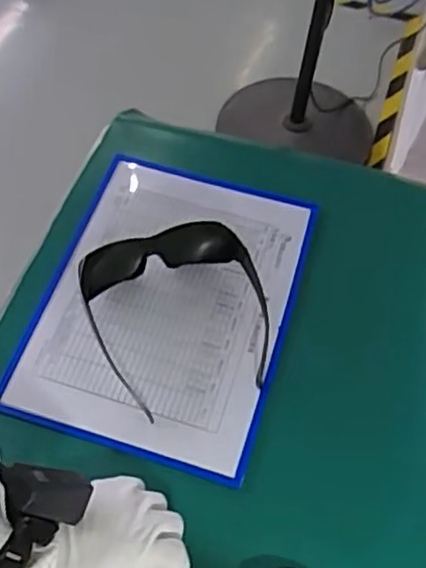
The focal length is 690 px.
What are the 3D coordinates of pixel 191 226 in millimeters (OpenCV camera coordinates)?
(-21, -51, 637)

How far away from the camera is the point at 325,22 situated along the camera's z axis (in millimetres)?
1523

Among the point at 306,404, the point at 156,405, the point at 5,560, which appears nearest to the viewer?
the point at 5,560

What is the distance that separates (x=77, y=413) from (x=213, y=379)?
121 millimetres

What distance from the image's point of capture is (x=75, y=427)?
571mm

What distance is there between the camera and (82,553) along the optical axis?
0.467m

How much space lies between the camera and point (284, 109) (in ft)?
5.778

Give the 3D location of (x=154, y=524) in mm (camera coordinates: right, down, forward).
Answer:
(-43, 175, 495)

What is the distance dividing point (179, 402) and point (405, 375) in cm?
21.6

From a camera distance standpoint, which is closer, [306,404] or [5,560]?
[5,560]

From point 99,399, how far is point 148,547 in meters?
0.145

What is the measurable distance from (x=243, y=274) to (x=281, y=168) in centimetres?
15.8

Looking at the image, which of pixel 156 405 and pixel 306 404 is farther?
pixel 306 404

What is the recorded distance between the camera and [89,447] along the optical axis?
0.565 m

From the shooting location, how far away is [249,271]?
651mm

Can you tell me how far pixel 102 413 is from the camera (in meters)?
0.579

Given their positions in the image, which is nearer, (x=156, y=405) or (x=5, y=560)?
(x=5, y=560)

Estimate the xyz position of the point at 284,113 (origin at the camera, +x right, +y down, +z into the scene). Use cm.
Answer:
(17.4, -42.4, 177.1)

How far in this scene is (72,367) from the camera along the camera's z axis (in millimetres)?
599

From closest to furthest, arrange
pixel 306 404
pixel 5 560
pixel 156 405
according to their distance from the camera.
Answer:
pixel 5 560
pixel 156 405
pixel 306 404

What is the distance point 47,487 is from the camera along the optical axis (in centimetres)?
44.7

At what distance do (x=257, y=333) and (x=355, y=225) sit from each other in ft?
0.643

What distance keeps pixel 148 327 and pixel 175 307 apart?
0.032 m
